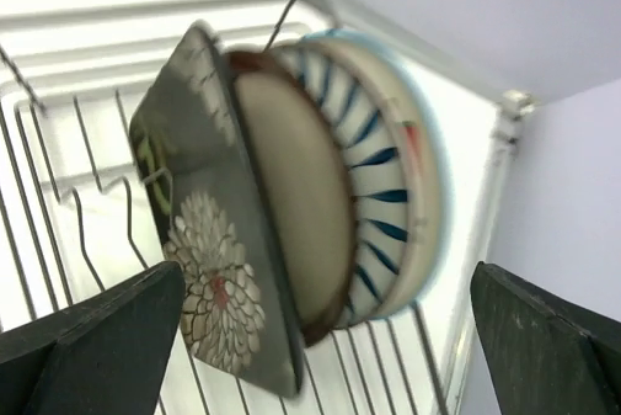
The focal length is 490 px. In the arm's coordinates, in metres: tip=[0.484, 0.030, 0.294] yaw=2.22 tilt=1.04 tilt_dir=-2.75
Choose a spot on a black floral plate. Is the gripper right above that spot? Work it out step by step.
Black floral plate: at (215, 280)
Spot straight below the gripper: (238, 271)
Gap right in the image ≈ -0.004 m
Gap up in the image ≈ -0.006 m
Image right, in the arm's axes = (cos(yaw), sin(yaw)) = (cos(2.22), sin(2.22)) = (-0.605, 0.797)
Image up, in the arm's axes = (-sin(yaw), cos(yaw)) = (-0.797, -0.605)
Move = gap right × image right + gap up × image up = -0.004 × (-0.605, 0.797) + (-0.006) × (-0.797, -0.605) = (0.007, 0.000) m
Target = tip + move = (0.484, 0.030) + (0.007, 0.000) = (0.491, 0.030) m
Distance to move = √(0.007² + 0.000²) = 0.007 m
Lined up (within 0.02 m)? 0.007 < 0.02, so yes
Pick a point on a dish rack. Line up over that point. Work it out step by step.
Dish rack: at (21, 144)
Spot straight below the gripper: (238, 271)
Gap right in the image ≈ -0.136 m
Gap up in the image ≈ 0.097 m
Image right, in the arm's axes = (cos(yaw), sin(yaw)) = (cos(2.22), sin(2.22)) = (-0.605, 0.797)
Image up, in the arm's axes = (-sin(yaw), cos(yaw)) = (-0.797, -0.605)
Move = gap right × image right + gap up × image up = -0.136 × (-0.605, 0.797) + 0.097 × (-0.797, -0.605) = (0.005, -0.167) m
Target = tip + move = (0.484, 0.030) + (0.005, -0.167) = (0.489, -0.137) m
Distance to move = √(0.005² + (-0.167)²) = 0.167 m
Lined up before moving (within 0.02 m)? 0.167 ≥ 0.02, so no
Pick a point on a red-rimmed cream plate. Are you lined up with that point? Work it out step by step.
Red-rimmed cream plate: at (298, 193)
Spot straight below the gripper: (238, 271)
Gap right in the image ≈ 0.029 m
Gap up in the image ≈ 0.042 m
Image right, in the arm's axes = (cos(yaw), sin(yaw)) = (cos(2.22), sin(2.22)) = (-0.605, 0.797)
Image up, in the arm's axes = (-sin(yaw), cos(yaw)) = (-0.797, -0.605)
Move = gap right × image right + gap up × image up = 0.029 × (-0.605, 0.797) + 0.042 × (-0.797, -0.605) = (-0.051, -0.002) m
Target = tip + move = (0.484, 0.030) + (-0.051, -0.002) = (0.433, 0.028) m
Distance to move = √((-0.051)² + (-0.002)²) = 0.051 m
Lined up (within 0.02 m)? 0.051 ≥ 0.02, so no
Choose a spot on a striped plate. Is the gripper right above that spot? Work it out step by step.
Striped plate: at (384, 187)
Spot straight below the gripper: (238, 271)
Gap right in the image ≈ 0.084 m
Gap up in the image ≈ 0.049 m
Image right, in the arm's axes = (cos(yaw), sin(yaw)) = (cos(2.22), sin(2.22)) = (-0.605, 0.797)
Image up, in the arm's axes = (-sin(yaw), cos(yaw)) = (-0.797, -0.605)
Move = gap right × image right + gap up × image up = 0.084 × (-0.605, 0.797) + 0.049 × (-0.797, -0.605) = (-0.090, 0.037) m
Target = tip + move = (0.484, 0.030) + (-0.090, 0.037) = (0.394, 0.067) m
Distance to move = √((-0.090)² + 0.037²) = 0.097 m
Lined up (within 0.02 m)? 0.097 ≥ 0.02, so no
